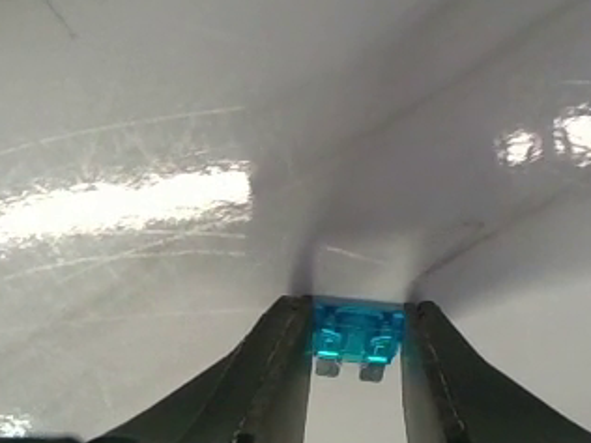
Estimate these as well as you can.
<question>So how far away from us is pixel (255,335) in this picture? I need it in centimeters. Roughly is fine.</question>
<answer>12 cm.</answer>
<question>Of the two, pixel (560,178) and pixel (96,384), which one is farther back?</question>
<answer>Pixel (96,384) is more distant.</answer>
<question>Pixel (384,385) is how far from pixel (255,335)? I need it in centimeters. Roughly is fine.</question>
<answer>Approximately 5 cm.</answer>
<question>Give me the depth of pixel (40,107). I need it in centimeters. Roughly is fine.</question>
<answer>It's about 13 cm away.</answer>
